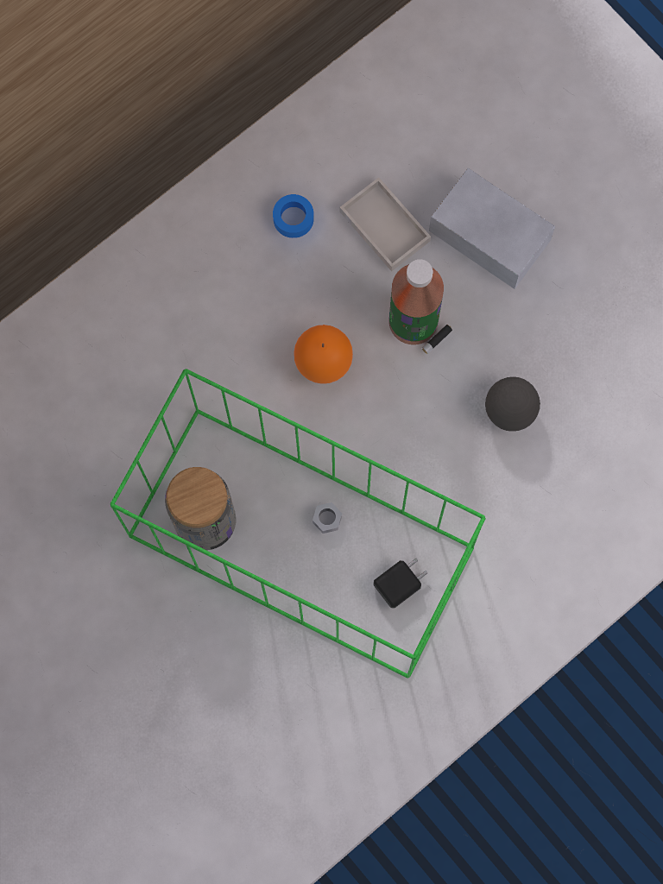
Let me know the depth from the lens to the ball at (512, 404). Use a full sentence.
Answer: The camera sees the ball at (512, 404) at a depth of 2.20 m.
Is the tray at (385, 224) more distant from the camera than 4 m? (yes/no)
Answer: No.
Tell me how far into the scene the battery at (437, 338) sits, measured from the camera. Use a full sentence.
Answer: The battery at (437, 338) has a depth from the camera of 2.27 m.
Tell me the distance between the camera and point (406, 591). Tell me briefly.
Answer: Point (406, 591) has a depth from the camera of 2.18 m.
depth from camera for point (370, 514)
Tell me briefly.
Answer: The camera sees point (370, 514) at a depth of 2.23 m.
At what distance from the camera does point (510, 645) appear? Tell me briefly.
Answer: The depth of point (510, 645) is 2.19 m.
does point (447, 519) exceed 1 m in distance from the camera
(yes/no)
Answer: Yes.
